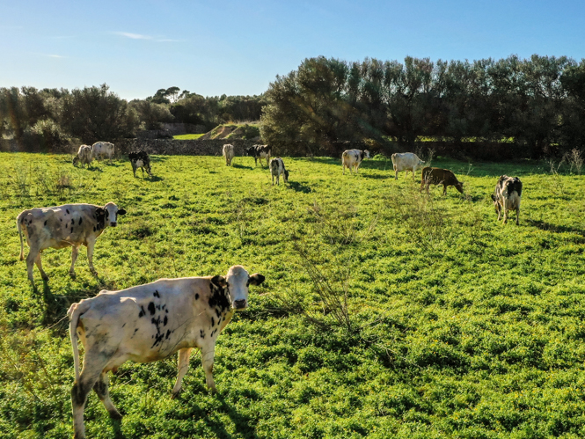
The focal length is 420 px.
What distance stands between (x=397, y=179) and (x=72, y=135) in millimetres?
37788

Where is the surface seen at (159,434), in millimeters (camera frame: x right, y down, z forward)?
(-1740, 2821, 5694)

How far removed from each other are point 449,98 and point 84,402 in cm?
4125

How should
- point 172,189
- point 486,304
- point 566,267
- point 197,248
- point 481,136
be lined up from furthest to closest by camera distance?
point 481,136
point 172,189
point 197,248
point 566,267
point 486,304

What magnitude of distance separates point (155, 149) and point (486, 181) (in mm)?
32993

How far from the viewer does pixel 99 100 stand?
155 ft

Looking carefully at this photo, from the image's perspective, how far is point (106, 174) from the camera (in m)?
27.4

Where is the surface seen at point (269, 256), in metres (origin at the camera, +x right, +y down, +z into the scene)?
(-0.66, 1.08, 12.51)

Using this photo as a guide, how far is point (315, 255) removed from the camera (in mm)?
12347

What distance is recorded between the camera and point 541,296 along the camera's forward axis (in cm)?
935

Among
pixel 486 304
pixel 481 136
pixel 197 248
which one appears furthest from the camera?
pixel 481 136

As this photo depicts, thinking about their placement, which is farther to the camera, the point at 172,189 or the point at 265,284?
the point at 172,189

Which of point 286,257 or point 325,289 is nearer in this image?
point 325,289

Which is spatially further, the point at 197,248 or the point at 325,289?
the point at 197,248

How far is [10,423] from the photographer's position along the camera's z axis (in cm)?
591

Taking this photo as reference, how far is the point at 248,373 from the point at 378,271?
5.32 metres

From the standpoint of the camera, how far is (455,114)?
38.5 metres

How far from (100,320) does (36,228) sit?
6.60 meters

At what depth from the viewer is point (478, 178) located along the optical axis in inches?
1020

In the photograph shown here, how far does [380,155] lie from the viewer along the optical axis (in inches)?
1548

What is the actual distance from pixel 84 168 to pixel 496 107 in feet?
116

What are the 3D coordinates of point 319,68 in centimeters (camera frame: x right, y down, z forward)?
(280, -1531, 4193)

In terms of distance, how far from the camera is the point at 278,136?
42.5m
